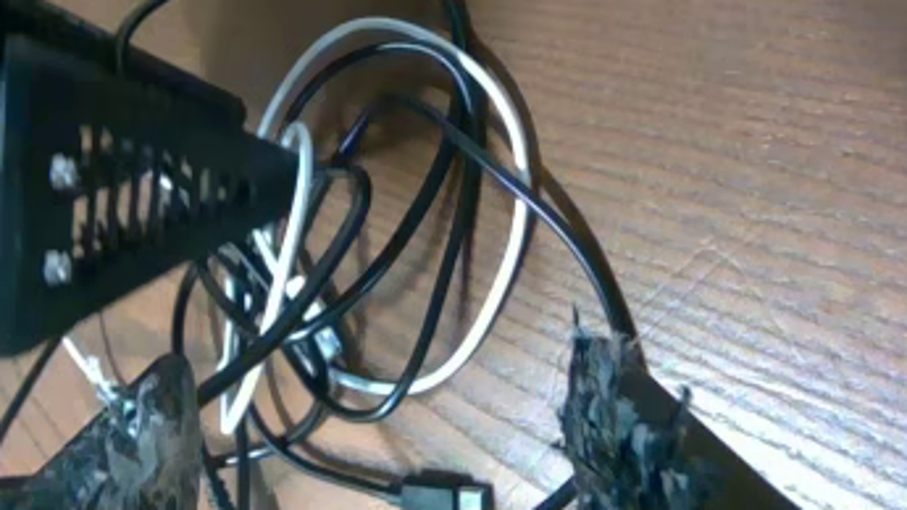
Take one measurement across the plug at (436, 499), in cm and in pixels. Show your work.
True size: about 2.3 cm
Endpoints: (400, 499), (490, 499)
Apparent size = 490 - 400 = 90 px
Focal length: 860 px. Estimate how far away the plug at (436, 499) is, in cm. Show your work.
Depth = focal length * true size / apparent size = 860 * 2.3 / 90 = 22.0 cm
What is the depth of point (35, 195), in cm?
17.0
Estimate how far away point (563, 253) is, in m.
0.201
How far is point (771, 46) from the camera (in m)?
0.176
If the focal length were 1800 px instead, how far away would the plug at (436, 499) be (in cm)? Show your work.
Depth = focal length * true size / apparent size = 1800 * 2.3 / 90 = 46.0 cm
